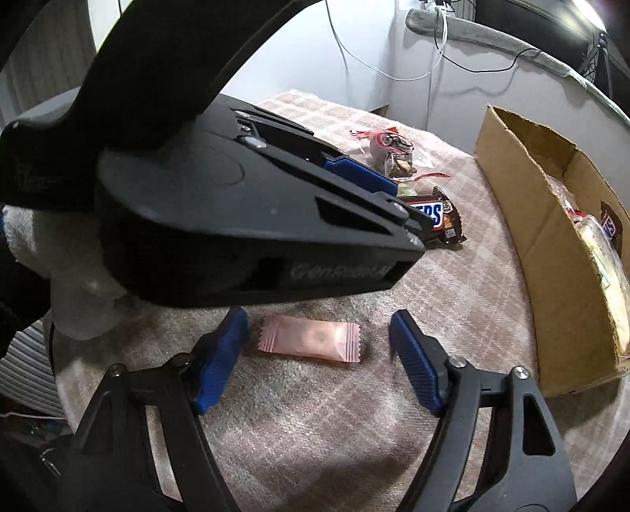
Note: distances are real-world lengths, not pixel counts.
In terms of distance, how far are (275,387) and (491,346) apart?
0.389ft

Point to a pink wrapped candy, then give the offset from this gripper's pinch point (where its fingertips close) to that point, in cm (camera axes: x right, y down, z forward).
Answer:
(311, 342), offset (-0.4, 0.9, -1.8)

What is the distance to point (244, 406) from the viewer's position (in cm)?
9.3

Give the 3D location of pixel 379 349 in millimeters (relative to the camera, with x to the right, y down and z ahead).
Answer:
(31, 50, 110)

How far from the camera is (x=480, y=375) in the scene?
6.0cm

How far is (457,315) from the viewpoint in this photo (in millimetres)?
117

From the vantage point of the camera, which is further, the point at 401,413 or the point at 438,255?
the point at 438,255

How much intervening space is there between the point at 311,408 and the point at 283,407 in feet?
0.042

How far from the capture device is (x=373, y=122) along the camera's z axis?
0.251 metres

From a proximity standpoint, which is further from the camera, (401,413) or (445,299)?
(445,299)

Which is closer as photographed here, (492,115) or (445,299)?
(445,299)

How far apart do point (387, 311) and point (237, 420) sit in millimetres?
95

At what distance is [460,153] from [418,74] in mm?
470

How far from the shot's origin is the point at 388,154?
6.61 inches

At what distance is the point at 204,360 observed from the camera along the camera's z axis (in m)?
0.072

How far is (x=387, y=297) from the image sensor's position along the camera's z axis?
0.417 feet

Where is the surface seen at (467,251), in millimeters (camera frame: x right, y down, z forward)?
(102, 2, 141)

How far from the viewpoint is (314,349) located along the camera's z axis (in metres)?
0.108
